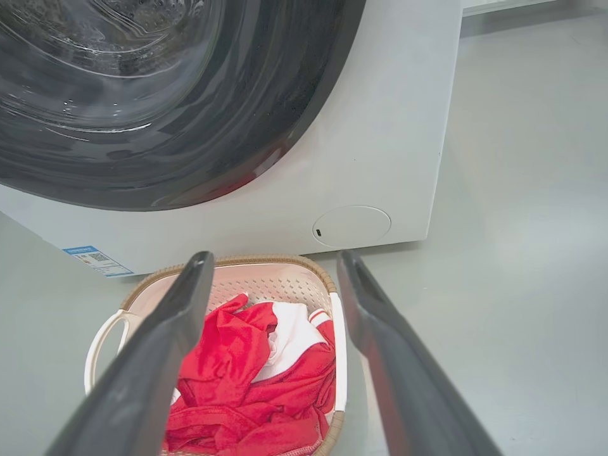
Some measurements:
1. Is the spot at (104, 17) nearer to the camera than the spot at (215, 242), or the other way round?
The spot at (104, 17)
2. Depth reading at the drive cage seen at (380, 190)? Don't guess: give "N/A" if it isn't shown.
N/A
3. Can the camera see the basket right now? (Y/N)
Y
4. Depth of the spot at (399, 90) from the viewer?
Approx. 316 mm
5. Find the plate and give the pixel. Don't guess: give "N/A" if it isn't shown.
N/A
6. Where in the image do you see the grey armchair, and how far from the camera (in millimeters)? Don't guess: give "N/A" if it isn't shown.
N/A
